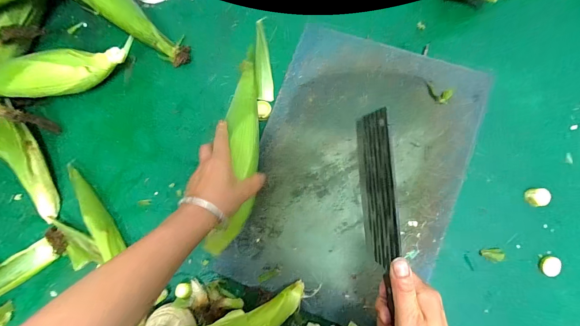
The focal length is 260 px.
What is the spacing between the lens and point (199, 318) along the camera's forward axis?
15.88 inches

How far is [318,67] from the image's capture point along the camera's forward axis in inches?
17.22

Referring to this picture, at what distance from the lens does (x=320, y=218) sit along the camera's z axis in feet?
1.334

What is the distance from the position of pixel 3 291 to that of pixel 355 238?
59.4 cm

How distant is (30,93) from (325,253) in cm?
56.2

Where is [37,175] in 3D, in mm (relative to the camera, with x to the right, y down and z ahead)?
(-422, 21, 433)

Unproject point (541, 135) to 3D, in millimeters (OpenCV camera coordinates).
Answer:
(389, -42, 416)

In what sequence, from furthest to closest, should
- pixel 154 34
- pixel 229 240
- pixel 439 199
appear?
pixel 154 34 → pixel 439 199 → pixel 229 240

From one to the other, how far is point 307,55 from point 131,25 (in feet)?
1.007

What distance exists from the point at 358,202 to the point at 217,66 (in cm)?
33.1

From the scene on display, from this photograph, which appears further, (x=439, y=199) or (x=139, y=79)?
(x=139, y=79)

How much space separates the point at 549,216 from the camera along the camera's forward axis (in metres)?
0.400

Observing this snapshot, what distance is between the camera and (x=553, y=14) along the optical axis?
1.442ft

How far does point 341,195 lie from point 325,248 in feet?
0.277

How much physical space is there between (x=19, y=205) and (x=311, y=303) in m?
0.546

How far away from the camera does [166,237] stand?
0.253 meters

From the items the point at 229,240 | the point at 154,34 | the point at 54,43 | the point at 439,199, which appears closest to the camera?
the point at 229,240

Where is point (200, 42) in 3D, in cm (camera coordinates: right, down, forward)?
(-16.2, -21.8, 47.7)

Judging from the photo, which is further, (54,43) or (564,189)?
(54,43)

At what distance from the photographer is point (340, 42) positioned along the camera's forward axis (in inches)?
17.38

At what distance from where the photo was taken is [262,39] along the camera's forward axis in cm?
45.7

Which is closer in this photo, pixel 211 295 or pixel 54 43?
pixel 211 295

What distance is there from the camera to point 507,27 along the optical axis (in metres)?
0.437
